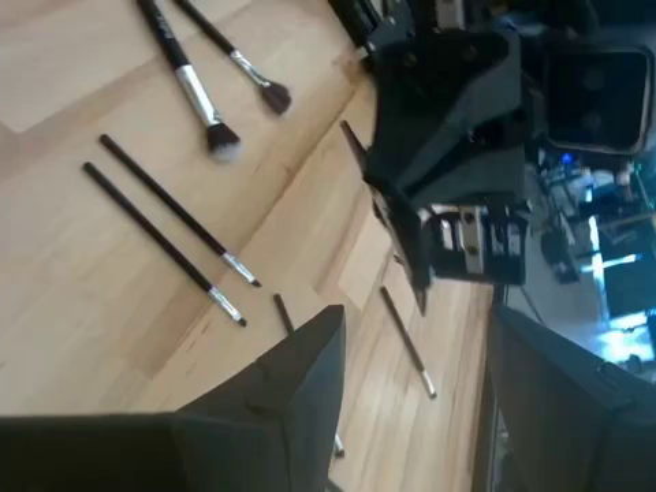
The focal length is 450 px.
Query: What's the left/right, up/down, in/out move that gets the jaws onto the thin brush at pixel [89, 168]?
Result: 18.0 cm to the left; 0.9 cm up; 16.1 cm forward.
